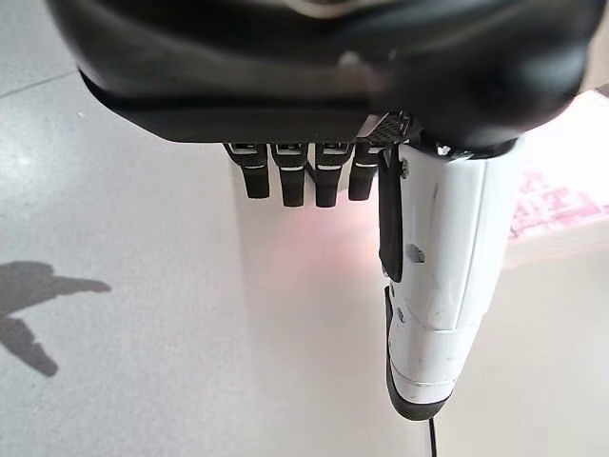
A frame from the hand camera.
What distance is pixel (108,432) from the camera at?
48.4 centimetres
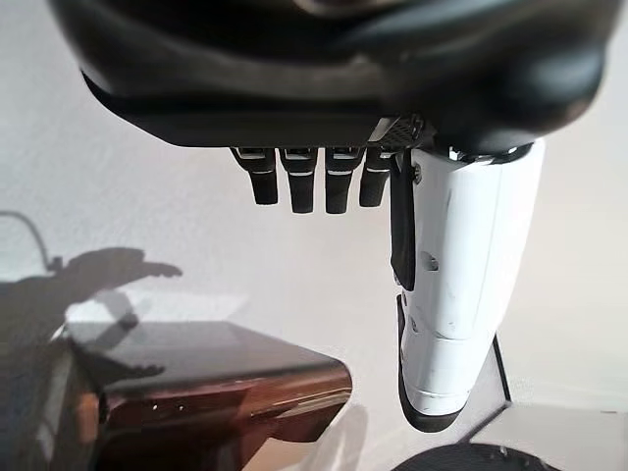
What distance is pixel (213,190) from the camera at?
71.2 centimetres
